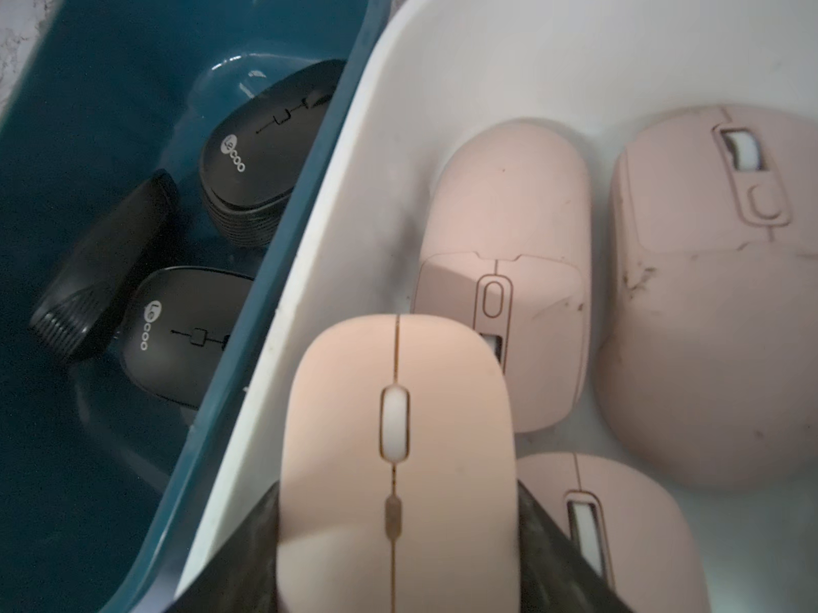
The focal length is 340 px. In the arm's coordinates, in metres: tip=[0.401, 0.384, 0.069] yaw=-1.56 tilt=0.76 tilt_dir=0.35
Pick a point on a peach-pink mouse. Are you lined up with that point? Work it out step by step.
Peach-pink mouse: at (396, 426)
Going straight down, the gripper lands at: (399, 501)
Error right in the picture ≈ 0.006 m
Error up in the picture ≈ 0.021 m
Picture right, in the arm's axes = (cos(yaw), sin(yaw)) = (cos(-1.56), sin(-1.56)) = (0.011, -1.000)
Picture up, in the arm's axes = (-sin(yaw), cos(yaw)) = (1.000, 0.011)
Move = error right * picture right + error up * picture up = 0.006 * (0.011, -1.000) + 0.021 * (1.000, 0.011) = (0.021, -0.006) m
Target = tip + move = (0.401, 0.384) + (0.021, -0.006) = (0.422, 0.378) m
Length of the move = sqrt(0.021^2 + (-0.006)^2) = 0.022 m
Lined up (within 0.02 m)? 0.022 >= 0.02, so no
